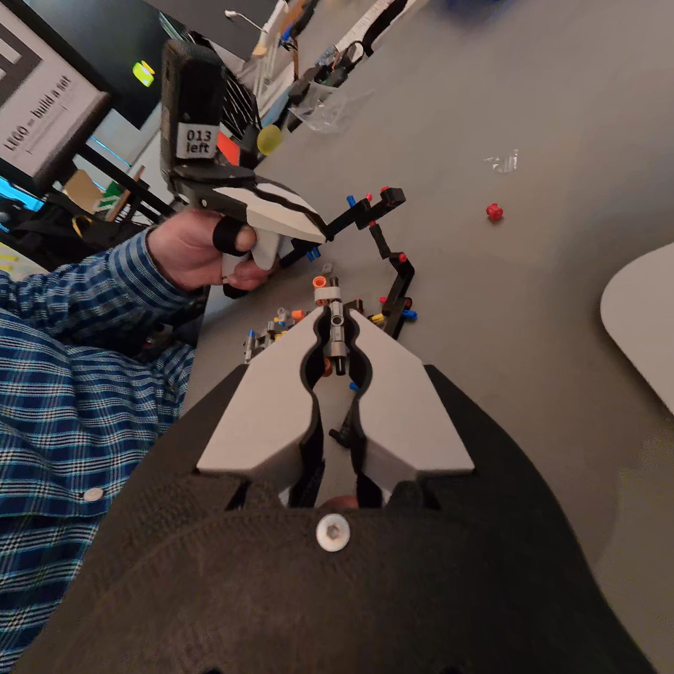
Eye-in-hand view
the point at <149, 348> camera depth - 15.0 in
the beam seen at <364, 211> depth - 7.8 in
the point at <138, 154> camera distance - 162.4 in
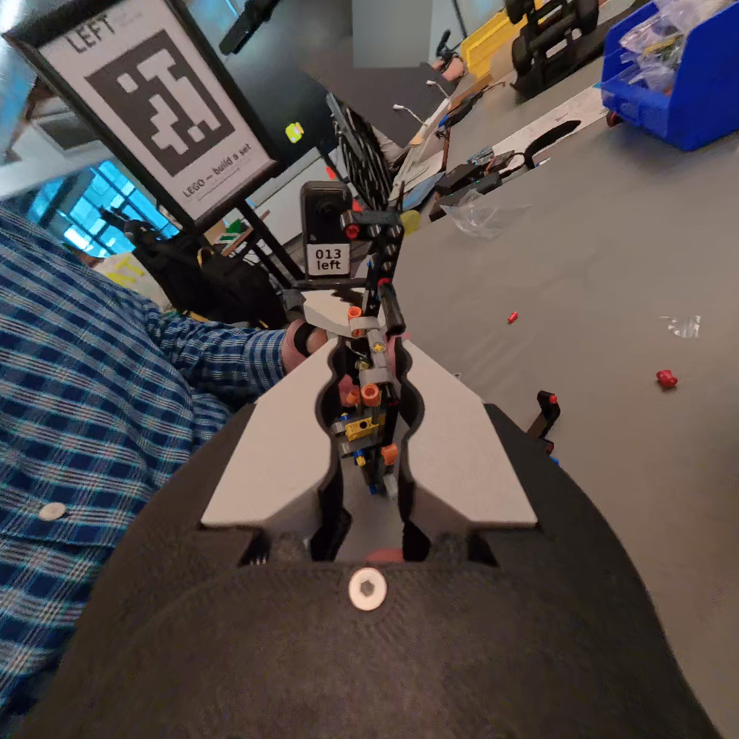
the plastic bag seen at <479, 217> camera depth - 18.7 in
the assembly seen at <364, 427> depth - 6.7 in
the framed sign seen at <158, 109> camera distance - 20.9 in
